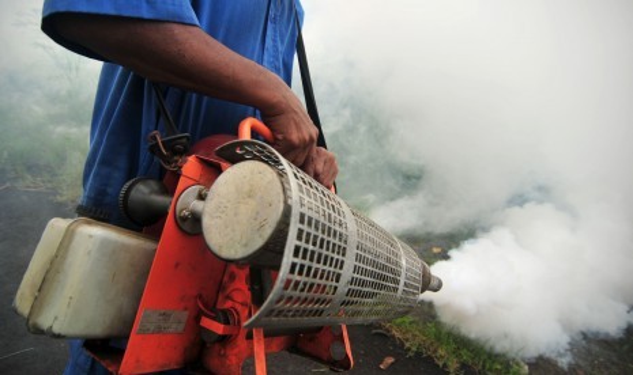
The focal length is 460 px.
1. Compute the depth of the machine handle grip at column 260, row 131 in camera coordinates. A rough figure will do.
78 cm, roughly.
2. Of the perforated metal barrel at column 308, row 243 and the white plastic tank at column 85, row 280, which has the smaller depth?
The perforated metal barrel is closest.
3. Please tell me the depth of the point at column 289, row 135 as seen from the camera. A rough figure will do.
Close to 81 cm.
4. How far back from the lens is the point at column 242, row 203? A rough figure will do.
55 cm or so.
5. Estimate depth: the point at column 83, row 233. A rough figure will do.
About 63 cm from the camera.
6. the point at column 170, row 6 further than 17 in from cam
yes
